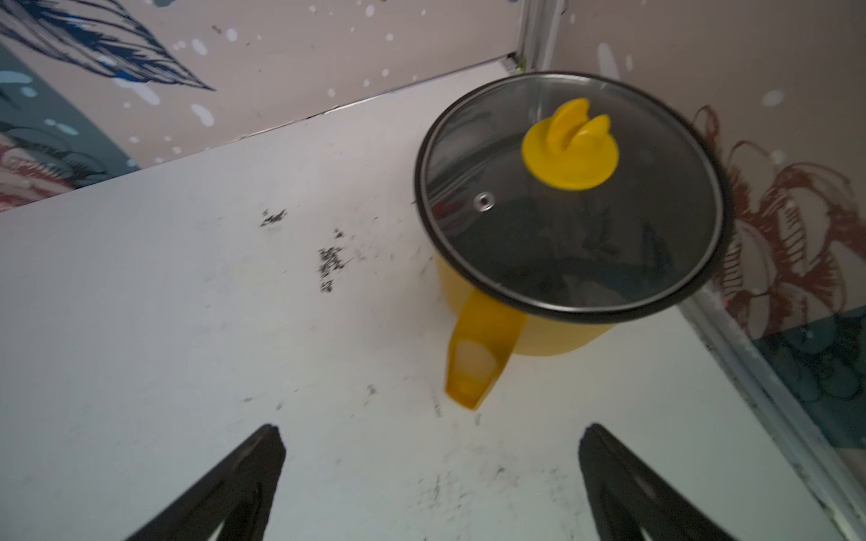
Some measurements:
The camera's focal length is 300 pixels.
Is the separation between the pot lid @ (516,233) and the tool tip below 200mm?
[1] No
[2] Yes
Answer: 2
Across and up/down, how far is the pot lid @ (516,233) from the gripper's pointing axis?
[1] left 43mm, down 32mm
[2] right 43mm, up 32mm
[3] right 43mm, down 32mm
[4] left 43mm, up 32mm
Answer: 2
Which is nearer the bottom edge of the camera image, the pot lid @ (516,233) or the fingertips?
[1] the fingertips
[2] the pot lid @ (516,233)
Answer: 1
